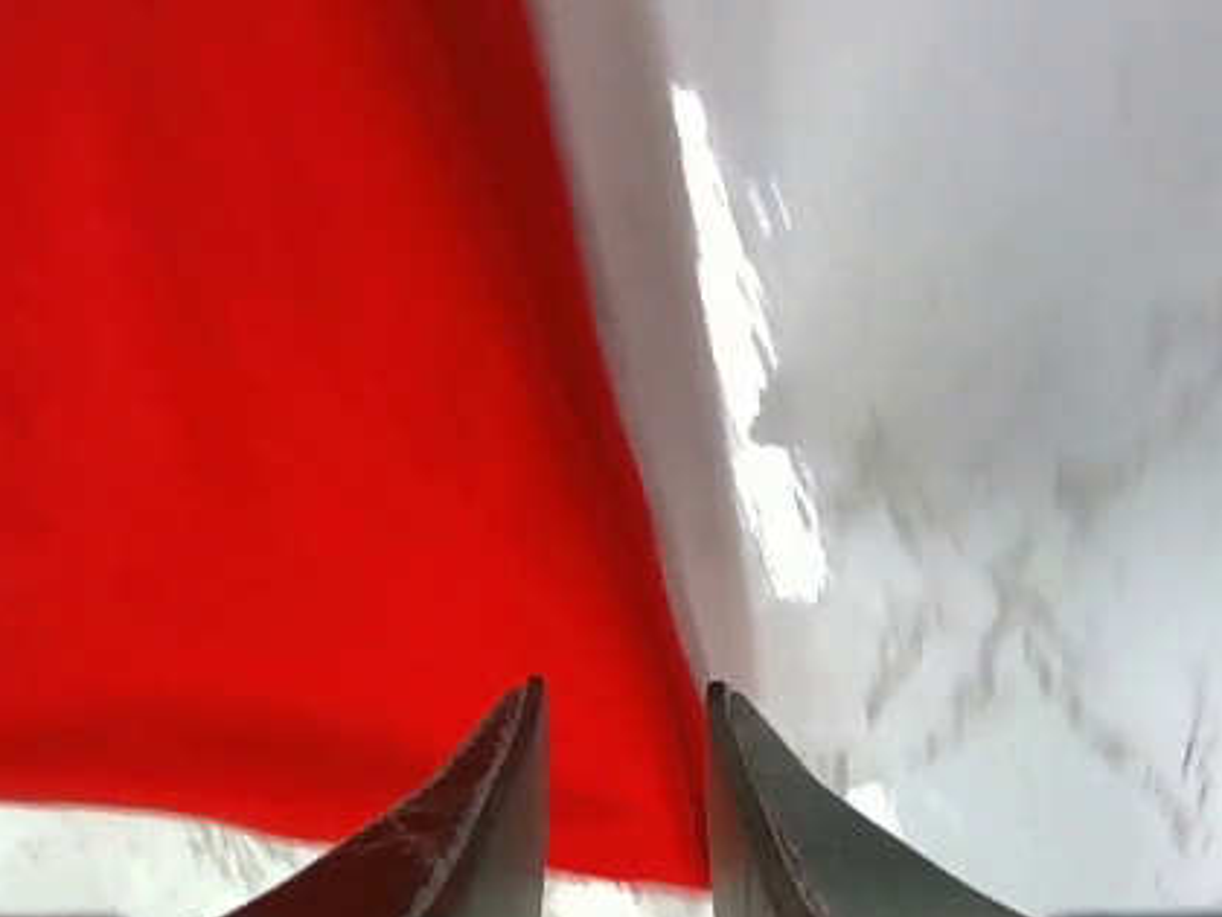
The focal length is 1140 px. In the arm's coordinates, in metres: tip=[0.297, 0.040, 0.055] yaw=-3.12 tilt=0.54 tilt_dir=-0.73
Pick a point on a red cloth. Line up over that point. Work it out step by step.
Red cloth: at (173, 455)
Spot straight below the gripper: (738, 556)
Error right in the image ≈ -0.105 m
Error up in the image ≈ 0.006 m
Image right, in the arm's axes = (cos(yaw), sin(yaw)) = (cos(-3.12), sin(-3.12)) = (-1.000, -0.022)
Image up, in the arm's axes = (-sin(yaw), cos(yaw)) = (0.022, -1.000)
Move = error right × image right + error up × image up = -0.105 × (-1.000, -0.022) + 0.006 × (0.022, -1.000) = (0.105, -0.004) m
Goal = tip + move = (0.297, 0.040) + (0.105, -0.004) = (0.402, 0.036) m
Distance to move = √(0.105² + (-0.004)²) = 0.105 m
Lined up already (within 0.02 m)? 0.105 ≥ 0.02, so no
